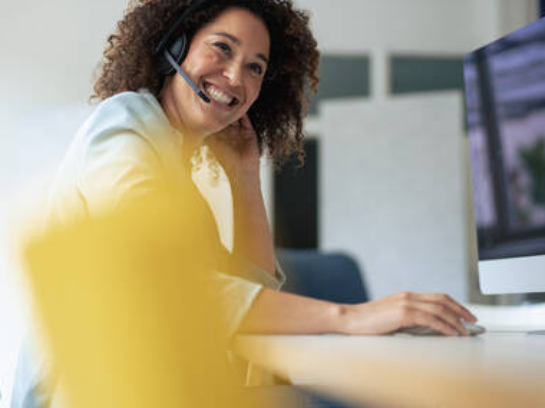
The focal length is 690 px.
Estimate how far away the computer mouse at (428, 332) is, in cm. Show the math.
Endpoints: (396, 331), (486, 330)
Actual size: about 10.3 cm
Size in the image = sqrt((486 - 396)^2 + (331 - 330)^2) = 90 px
Distance = focal length * actual size / size in the image = 690 * 10.3 / 90 = 79.0 cm
